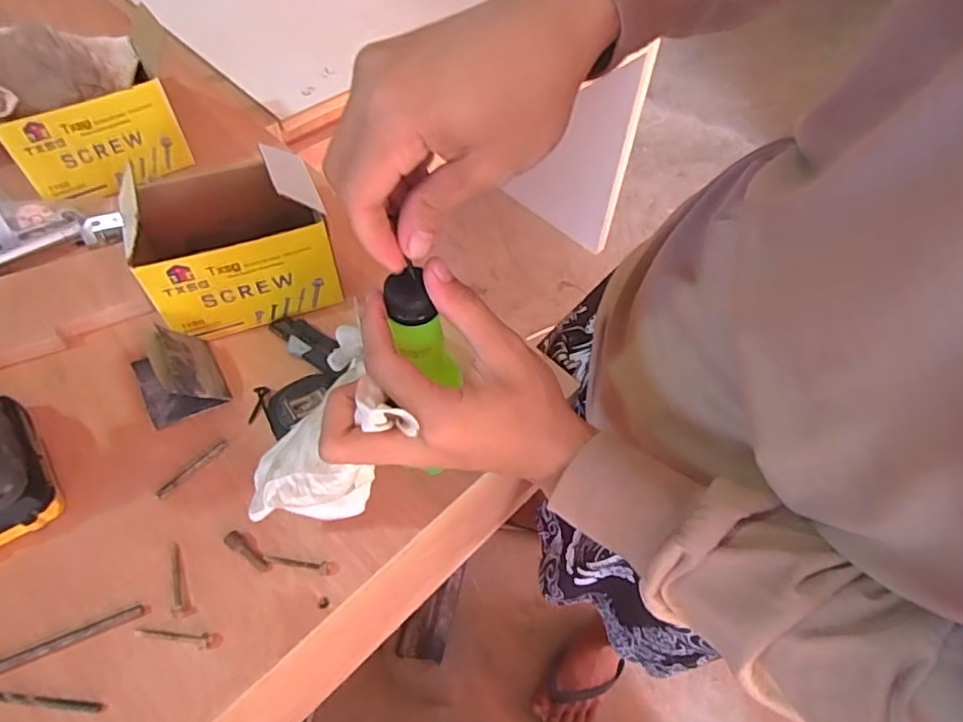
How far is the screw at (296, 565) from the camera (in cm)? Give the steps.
Edges: (268, 561), (332, 568)
Actual span ≈ 4.7 cm
Apparent span = √((332 − 268)² + (568 − 561)²) = 64 px
Focal length ≈ 580 px
Distance from the camera = focal length × actual span / apparent span = 580 × 4.7 / 64 = 42.6 cm
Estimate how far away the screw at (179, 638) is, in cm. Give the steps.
Edges: (137, 633), (222, 640)
Actual span ≈ 5.6 cm
Apparent span = √((222 − 137)² + (640 − 633)²) = 85 px
Distance from the camera = focal length × actual span / apparent span = 580 × 5.6 / 85 = 38.2 cm
